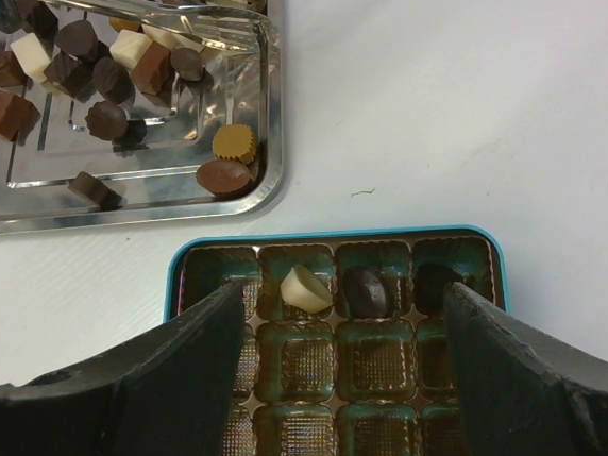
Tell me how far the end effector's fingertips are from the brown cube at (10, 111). 13.7 in
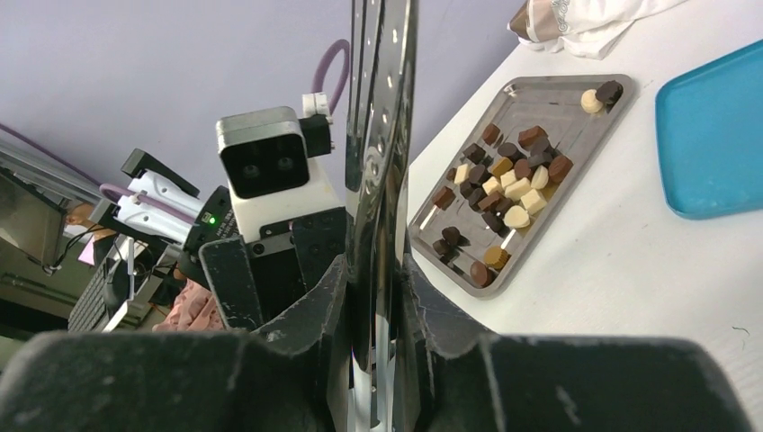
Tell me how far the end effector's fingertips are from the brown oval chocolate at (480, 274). 15.4 in
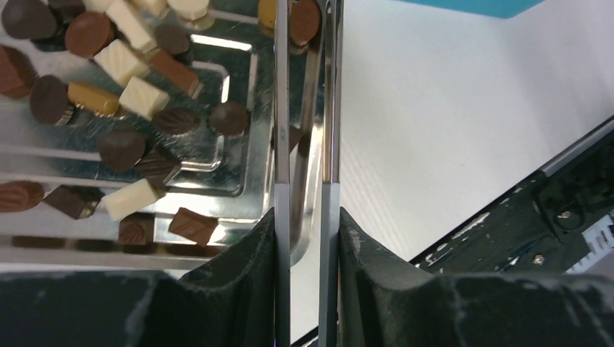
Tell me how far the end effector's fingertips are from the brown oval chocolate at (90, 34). 8.6 in
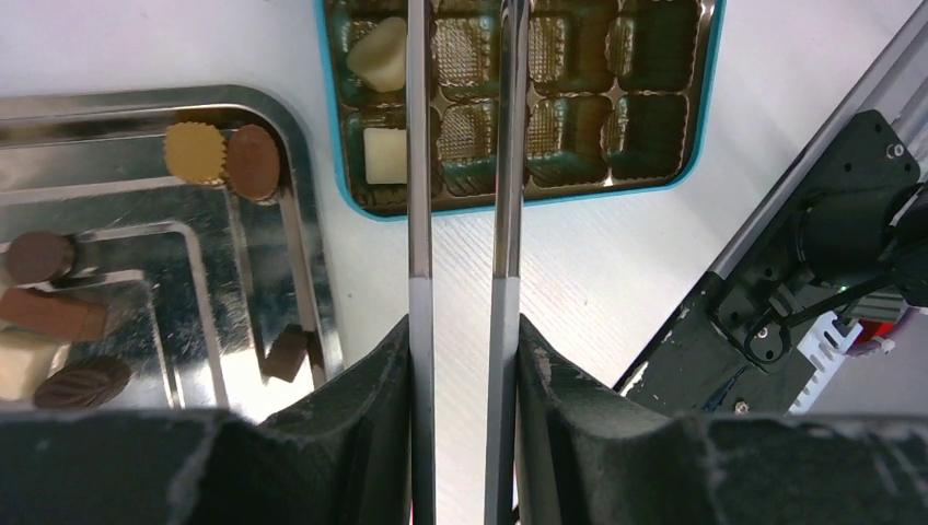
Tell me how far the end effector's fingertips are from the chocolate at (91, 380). 7.6 in
